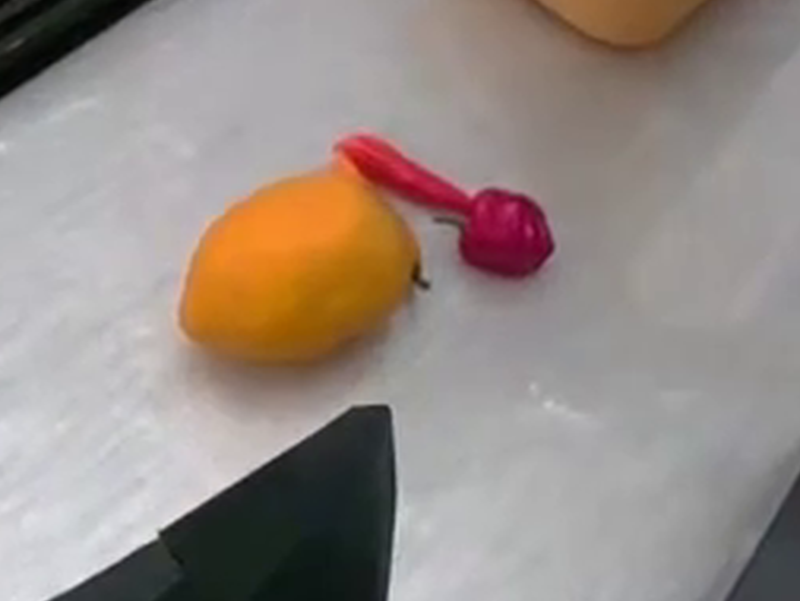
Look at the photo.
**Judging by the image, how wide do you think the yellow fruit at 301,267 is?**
Around 7.8 cm.

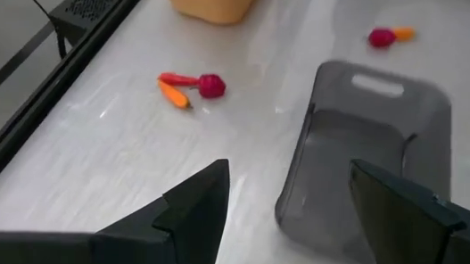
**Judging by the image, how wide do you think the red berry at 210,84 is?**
Around 3.4 cm.

